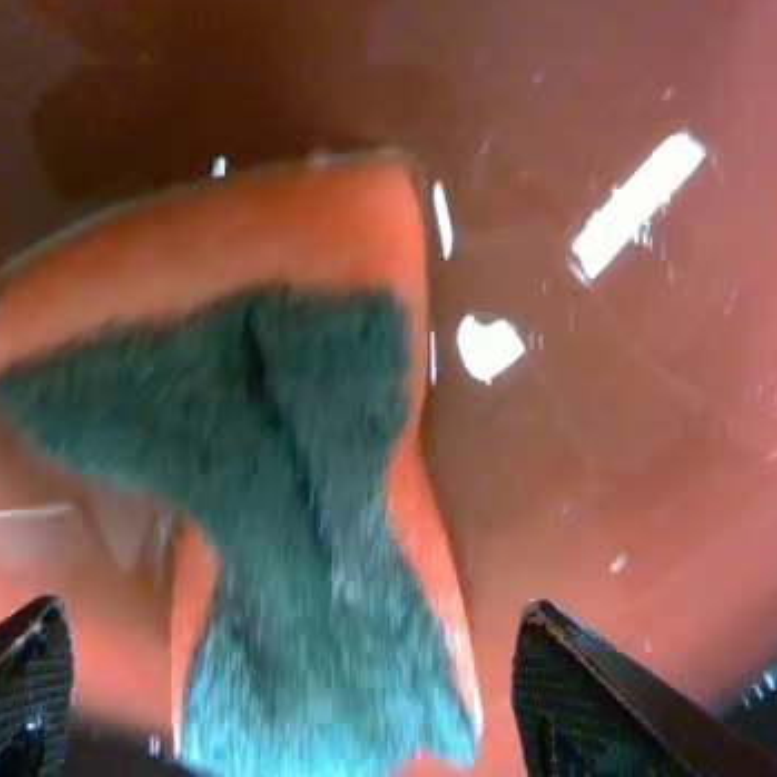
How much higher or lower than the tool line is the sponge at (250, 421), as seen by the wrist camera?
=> 1.3 inches up
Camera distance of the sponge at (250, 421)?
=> roughly 3.1 inches
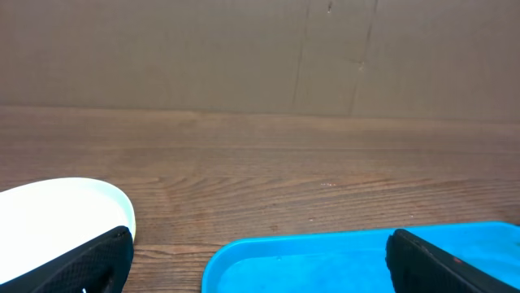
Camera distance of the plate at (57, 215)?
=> roughly 11.7 inches
